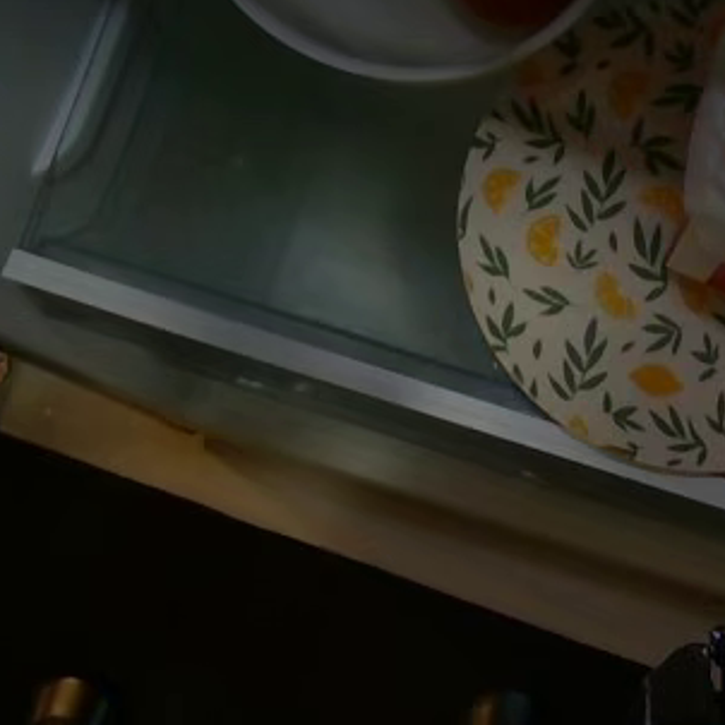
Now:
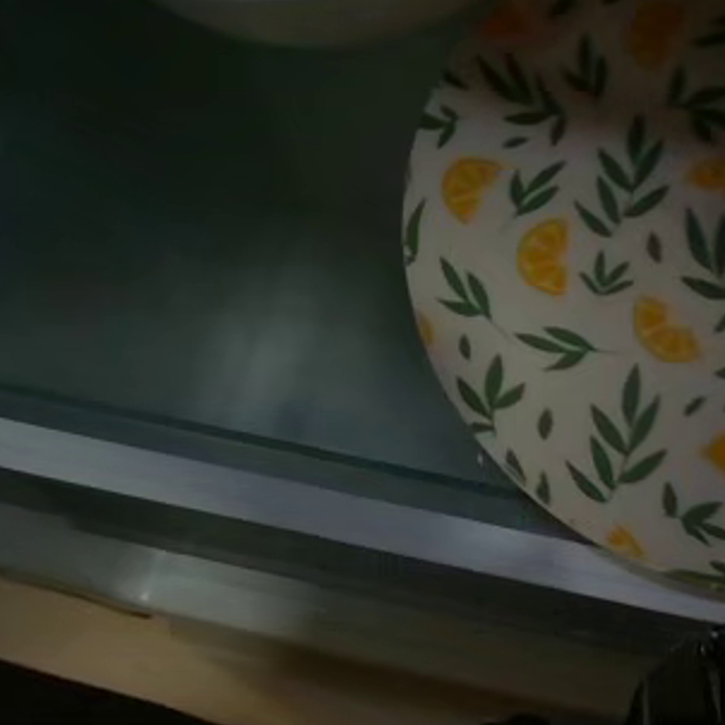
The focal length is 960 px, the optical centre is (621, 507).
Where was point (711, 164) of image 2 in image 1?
[654, 190]
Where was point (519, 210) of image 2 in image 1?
[530, 206]
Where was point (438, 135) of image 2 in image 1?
[483, 152]
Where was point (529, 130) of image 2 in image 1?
[540, 152]
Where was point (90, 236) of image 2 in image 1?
[242, 186]
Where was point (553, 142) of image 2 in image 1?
[555, 162]
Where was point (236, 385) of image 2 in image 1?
[339, 299]
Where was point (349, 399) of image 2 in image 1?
[412, 316]
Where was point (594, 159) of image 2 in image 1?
[580, 177]
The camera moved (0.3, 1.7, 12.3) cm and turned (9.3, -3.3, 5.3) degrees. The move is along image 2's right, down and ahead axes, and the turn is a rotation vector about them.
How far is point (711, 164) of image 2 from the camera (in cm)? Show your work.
Same point in image 1: (654, 190)
Lens distortion: small
Corrected for the turn = (654, 190) rotated by (-9.3, 3.3, -5.3) degrees = (686, 351)
Shift in y = 351 - 164 = 187 px
Pixels from centre = 351 - 507 = -156 px
Depth = (focal length · move down - pixels from centre · move ahead) / shift = (960 · 1.7 - (-156) · 12.3) / 187 = (1632 - (-1918.8)) / 187 = 3550.8 / 187 = 19.0 cm
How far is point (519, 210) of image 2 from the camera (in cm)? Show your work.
Same point in image 1: (530, 206)
Lens distortion: small
Corrected for the turn = (530, 206) rotated by (-9.3, 3.3, -5.3) degrees = (569, 378)
Shift in y = 378 - 210 = 168 px
Pixels from centre = 378 - 507 = -129 px
Depth = (focal length · move down - pixels from centre · move ahead) / shift = (960 · 1.7 - (-129) · 12.3) / 168 = (1632 - (-1586.7)) / 168 = 3218.7 / 168 = 19.2 cm
